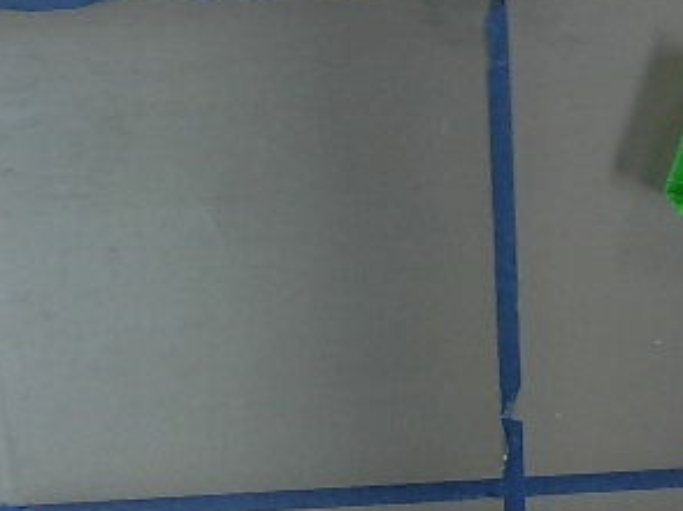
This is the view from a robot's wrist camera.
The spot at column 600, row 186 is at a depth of forty-three centimetres.
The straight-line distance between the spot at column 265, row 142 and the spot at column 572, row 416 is eighteen centimetres.
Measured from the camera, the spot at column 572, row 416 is forty-seven centimetres away.
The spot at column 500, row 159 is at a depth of forty-three centimetres.
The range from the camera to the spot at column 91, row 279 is forty-seven centimetres.
